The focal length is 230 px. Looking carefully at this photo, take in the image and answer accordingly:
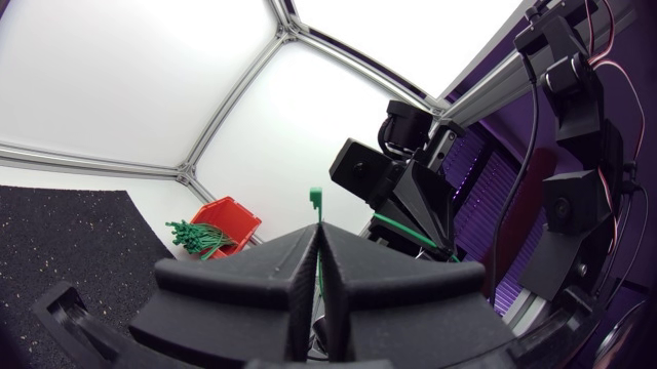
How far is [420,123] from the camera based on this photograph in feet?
0.84

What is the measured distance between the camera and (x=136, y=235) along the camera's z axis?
39.5cm

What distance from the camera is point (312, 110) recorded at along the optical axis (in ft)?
2.73

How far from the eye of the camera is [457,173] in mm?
2359

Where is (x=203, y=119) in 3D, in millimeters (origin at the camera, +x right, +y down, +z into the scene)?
(-452, -188, 824)

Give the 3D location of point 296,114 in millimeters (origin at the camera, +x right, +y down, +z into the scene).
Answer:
(-83, -195, 838)

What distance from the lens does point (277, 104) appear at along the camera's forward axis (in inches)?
33.48

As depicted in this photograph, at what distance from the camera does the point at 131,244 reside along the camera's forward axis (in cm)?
36.1

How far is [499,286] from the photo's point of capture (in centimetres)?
169.7

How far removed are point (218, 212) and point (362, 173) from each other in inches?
23.21

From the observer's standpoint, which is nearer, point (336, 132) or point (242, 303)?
point (242, 303)

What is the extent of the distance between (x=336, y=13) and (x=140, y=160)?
81.0 cm

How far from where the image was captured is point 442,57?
0.50 m

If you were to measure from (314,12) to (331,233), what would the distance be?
2.625ft

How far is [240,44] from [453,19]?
692 mm

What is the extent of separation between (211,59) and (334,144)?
0.52 meters

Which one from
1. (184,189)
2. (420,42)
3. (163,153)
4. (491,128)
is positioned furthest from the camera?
(491,128)

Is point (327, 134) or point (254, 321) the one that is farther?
point (327, 134)

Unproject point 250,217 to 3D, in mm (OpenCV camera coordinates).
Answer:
(-217, 163, 713)

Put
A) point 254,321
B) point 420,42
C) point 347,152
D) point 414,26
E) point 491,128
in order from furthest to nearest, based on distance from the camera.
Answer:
point 491,128 → point 420,42 → point 414,26 → point 347,152 → point 254,321

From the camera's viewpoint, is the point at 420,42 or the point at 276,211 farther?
the point at 276,211

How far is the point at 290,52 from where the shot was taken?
2.828 ft

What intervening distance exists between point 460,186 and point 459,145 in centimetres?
48.0
